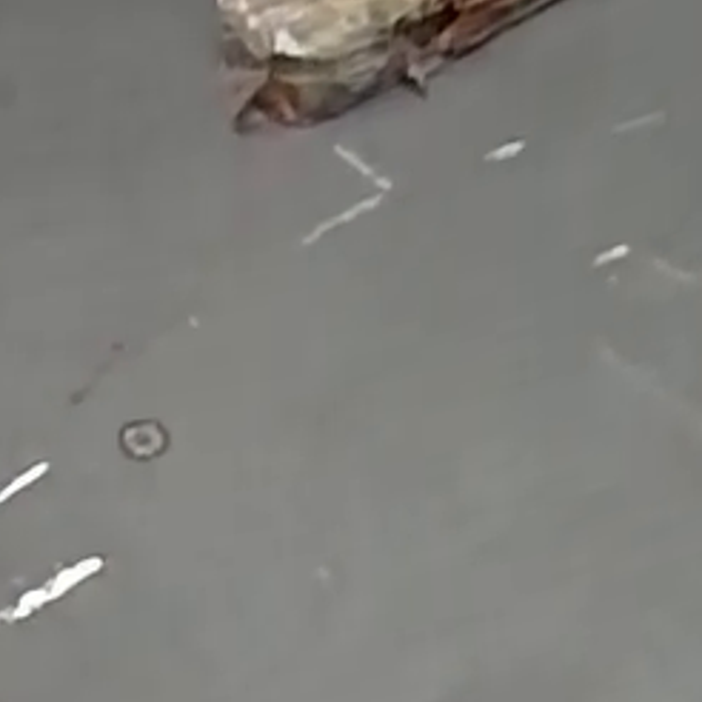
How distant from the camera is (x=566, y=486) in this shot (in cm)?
37.1

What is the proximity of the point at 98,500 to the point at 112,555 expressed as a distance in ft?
0.052

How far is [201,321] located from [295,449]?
45 millimetres

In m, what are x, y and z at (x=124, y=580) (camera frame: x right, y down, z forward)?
(-0.050, 0.051, 0.348)

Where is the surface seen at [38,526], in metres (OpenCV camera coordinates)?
(-0.070, 0.039, 0.353)

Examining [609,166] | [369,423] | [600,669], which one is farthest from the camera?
[609,166]

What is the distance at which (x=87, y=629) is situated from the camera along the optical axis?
0.339 meters

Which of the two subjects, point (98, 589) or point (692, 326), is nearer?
point (98, 589)

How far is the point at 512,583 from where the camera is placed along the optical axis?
35.0cm

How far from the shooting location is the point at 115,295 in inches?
16.06

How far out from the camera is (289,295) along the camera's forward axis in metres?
0.411

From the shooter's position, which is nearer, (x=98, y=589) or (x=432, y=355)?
(x=98, y=589)

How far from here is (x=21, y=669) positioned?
13.06 inches

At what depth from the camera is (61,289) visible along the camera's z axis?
0.410m

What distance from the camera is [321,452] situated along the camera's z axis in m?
0.379

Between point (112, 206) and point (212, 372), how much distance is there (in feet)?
0.218

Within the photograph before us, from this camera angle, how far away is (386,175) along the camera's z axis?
44.7cm

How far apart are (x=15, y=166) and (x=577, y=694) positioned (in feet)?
0.706

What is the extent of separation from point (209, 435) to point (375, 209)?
0.299 ft

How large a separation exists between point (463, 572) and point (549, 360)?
6.8cm

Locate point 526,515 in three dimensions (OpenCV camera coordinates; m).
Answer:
(0.040, 0.037, 0.363)

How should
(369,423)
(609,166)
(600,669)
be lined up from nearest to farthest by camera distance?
(600,669) < (369,423) < (609,166)
